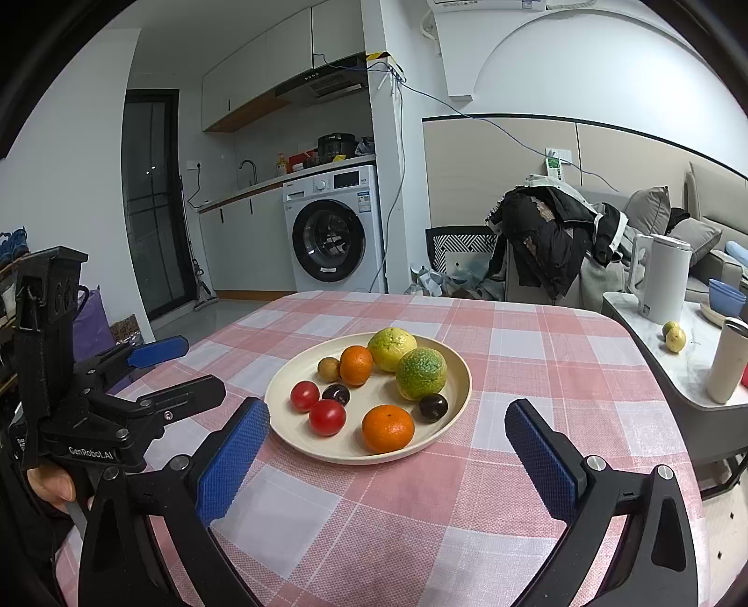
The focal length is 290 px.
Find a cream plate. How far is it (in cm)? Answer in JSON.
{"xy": [344, 448], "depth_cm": 21.7}
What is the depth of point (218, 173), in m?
2.049
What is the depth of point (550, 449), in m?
0.073
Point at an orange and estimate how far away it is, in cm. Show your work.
Position in the image: (388, 428)
Edge pixels: (362, 434), (413, 421)
Size in pixels = sqrt((413 - 362)^2 + (434 - 421)^2) = 53 px
Real size ≈ 3.9 cm
Distance = focal length * real size / size in pixels = 290 * 3.9 / 53 = 21.3 cm
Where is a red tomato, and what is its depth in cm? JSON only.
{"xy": [328, 413], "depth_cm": 22.7}
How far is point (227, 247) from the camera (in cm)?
203.0
